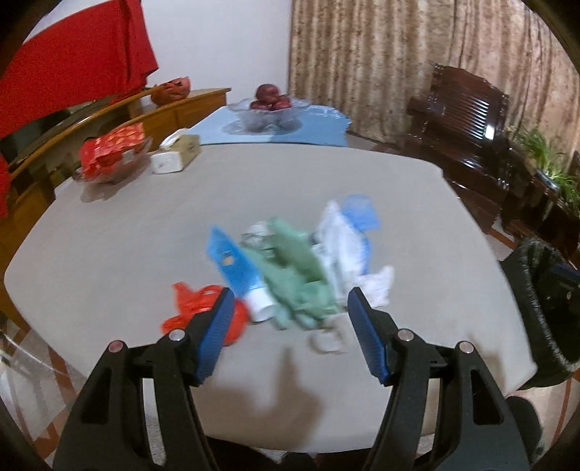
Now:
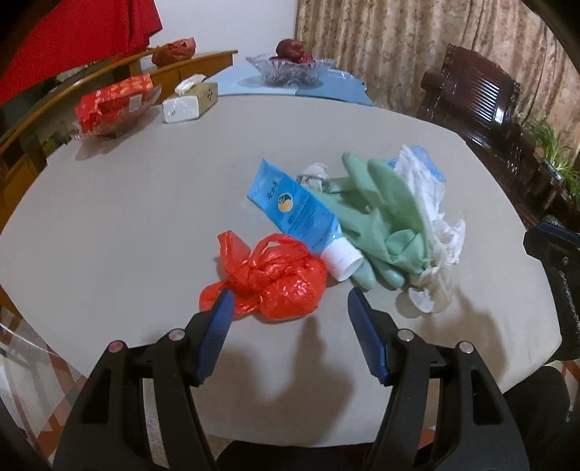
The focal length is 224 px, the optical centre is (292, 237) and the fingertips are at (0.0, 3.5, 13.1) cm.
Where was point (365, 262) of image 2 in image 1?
[282, 307]
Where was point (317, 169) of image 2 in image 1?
[258, 228]
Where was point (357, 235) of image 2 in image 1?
[276, 286]
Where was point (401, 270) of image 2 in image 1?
[311, 315]
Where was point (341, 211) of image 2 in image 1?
[264, 267]
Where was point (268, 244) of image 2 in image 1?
[204, 292]
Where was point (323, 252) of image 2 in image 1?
[243, 299]
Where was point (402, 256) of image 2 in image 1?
[309, 304]
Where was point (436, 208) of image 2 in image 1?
[354, 259]
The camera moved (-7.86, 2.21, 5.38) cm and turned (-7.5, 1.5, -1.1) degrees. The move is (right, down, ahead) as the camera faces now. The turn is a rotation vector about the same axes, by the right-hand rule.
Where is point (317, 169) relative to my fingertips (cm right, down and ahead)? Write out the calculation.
Match in image 1: (258, 228)
Lens distortion: small
Without the rotation = (258, 228) rotated by (7.5, -1.5, 1.1) degrees = (252, 197)
Shift in x = 252 - 317 = -65 px
Pixels from centre = 252 - 292 = -40 px
Depth = (focal length * move right - pixels from centre * move ahead) / shift = (224 * (-7.86) - (-40) * 5.38) / (-65) = (-1760.64 - (-215.2)) / (-65) = -1545.44 / (-65) = 23.8 cm
Right of the camera ≈ 2.8 cm
Down from the camera ≈ -7.5 cm
Offset = (right, down, depth) - fingertips = (2.8, -7.5, 23.8) - (0.0, 3.5, 13.1) = (2.8, -11.0, 10.7) cm
If I closed now, would that point be between the fingertips? no
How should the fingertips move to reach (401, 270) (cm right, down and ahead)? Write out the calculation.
Match in image 1: (311, 315)
Lens distortion: too large to triangulate
Depth by eye ≈ 17.2 cm
Right of the camera ≈ 9.3 cm
Down from the camera ≈ 2.8 cm
Offset = (right, down, depth) - fingertips = (9.3, 2.8, 17.2) - (0.0, 3.5, 13.1) = (9.3, -0.7, 4.1) cm
If I closed now, would that point be between the fingertips? no
